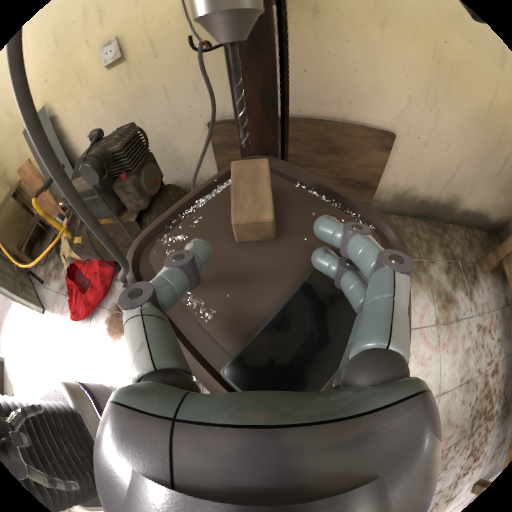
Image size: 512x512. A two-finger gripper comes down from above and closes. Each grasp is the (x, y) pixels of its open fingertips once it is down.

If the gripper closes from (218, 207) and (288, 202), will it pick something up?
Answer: Yes

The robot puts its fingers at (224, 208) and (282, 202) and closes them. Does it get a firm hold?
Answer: Yes

